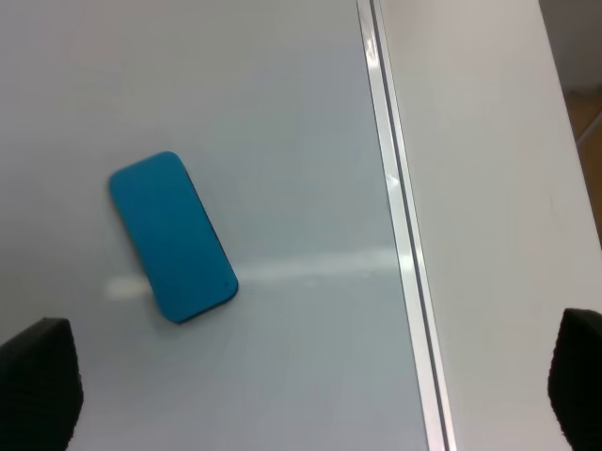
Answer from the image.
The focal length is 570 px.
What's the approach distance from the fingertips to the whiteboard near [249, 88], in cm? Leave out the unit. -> 33.8
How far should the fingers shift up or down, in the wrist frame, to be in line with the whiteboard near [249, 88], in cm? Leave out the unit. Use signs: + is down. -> -0.3
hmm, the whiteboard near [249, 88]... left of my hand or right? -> left
